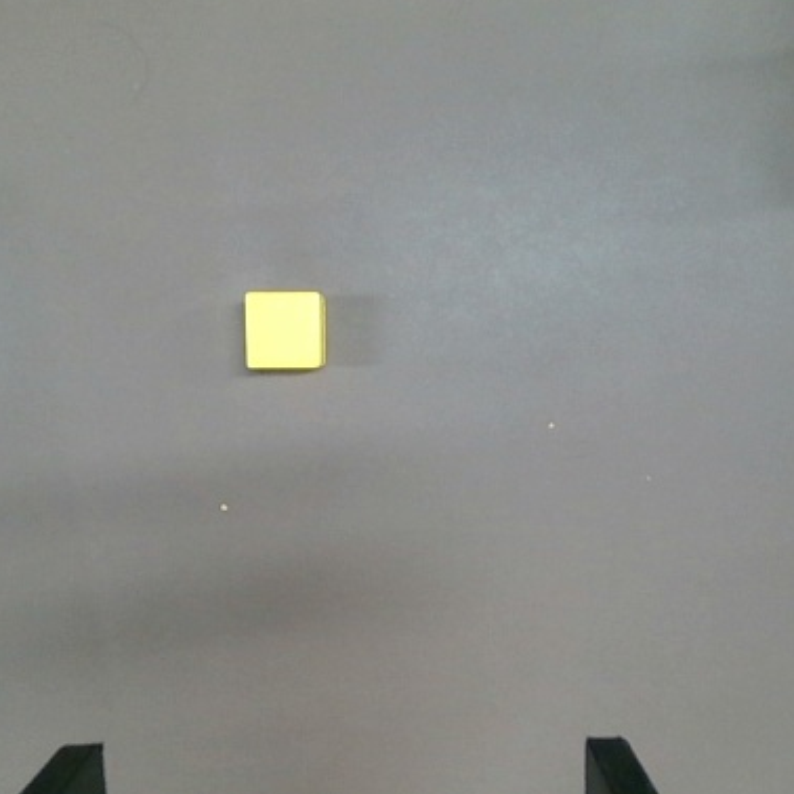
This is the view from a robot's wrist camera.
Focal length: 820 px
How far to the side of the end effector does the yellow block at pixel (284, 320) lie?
left 6.2cm
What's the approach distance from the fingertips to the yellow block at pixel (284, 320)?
39.4cm
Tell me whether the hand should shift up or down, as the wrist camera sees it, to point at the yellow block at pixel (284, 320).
up
